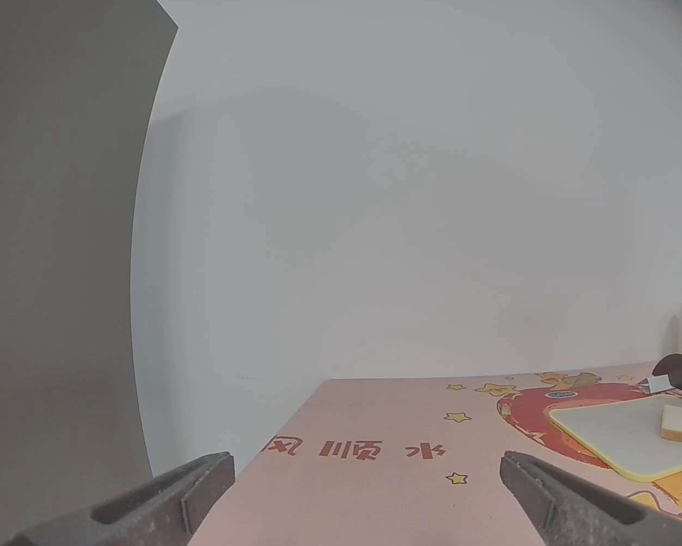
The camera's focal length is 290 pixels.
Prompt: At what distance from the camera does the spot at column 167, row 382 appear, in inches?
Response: 23.7in

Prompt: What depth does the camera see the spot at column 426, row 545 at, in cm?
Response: 12.2cm

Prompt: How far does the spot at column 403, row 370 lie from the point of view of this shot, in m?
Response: 0.547m

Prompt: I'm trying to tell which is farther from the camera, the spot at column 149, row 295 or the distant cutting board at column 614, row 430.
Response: the spot at column 149, row 295

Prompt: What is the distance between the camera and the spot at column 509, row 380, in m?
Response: 0.499m

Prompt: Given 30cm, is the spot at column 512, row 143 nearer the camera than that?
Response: no

